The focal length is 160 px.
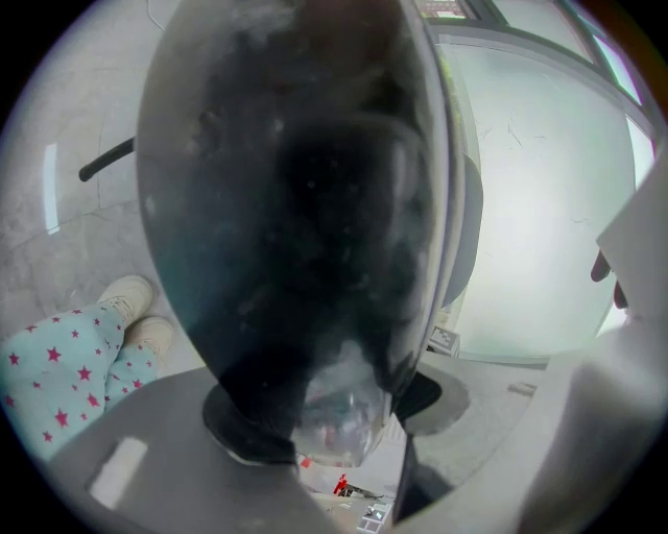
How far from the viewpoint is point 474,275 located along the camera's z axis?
1.884 feet

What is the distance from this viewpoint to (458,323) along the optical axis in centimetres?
67.2
